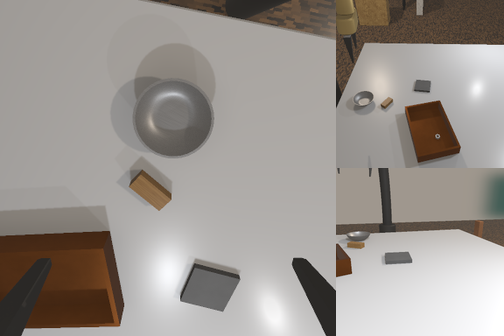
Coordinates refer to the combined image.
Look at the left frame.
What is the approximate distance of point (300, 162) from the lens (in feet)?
1.195

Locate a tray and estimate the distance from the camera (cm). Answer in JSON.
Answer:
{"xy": [63, 287], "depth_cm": 46.4}

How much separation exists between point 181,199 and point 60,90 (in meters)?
0.210

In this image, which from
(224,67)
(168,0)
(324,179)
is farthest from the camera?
(168,0)

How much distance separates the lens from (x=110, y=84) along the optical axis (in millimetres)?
333

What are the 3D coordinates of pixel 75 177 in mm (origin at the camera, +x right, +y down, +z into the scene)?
(-127, 14, 385)

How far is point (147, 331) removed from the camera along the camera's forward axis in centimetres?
50.4

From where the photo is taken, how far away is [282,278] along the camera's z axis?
44.4cm

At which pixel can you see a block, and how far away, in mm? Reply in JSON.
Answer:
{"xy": [151, 190], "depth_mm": 369}

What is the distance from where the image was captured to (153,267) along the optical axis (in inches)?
17.47

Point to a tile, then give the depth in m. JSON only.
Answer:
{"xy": [209, 287], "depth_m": 0.443}

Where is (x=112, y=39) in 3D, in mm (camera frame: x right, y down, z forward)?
(-62, -145, 313)

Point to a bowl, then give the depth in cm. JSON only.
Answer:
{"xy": [173, 118], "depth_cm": 34.3}

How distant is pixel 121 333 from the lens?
0.509 m

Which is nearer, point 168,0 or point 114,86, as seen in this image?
point 114,86

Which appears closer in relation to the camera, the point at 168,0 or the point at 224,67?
the point at 224,67

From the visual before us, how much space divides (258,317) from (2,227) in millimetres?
443

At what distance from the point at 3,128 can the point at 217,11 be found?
757 millimetres

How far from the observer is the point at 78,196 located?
15.61 inches

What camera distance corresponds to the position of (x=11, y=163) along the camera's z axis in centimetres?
37.9

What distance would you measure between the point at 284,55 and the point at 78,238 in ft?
1.183
